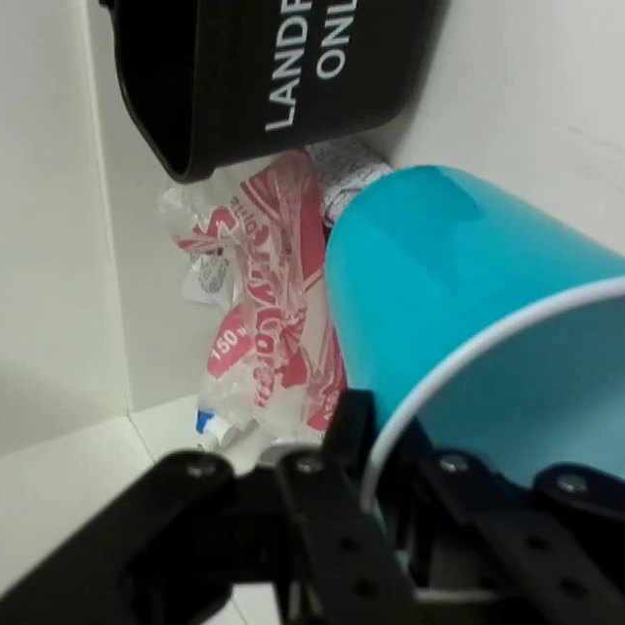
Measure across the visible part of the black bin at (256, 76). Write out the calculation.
Real size ~ 19.6 cm
Edge pixels: (122, 90), (411, 90)
Size in the image = 411 - 122 = 289 px
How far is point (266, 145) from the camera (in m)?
0.427
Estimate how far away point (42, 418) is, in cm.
82.7
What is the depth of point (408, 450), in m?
0.136
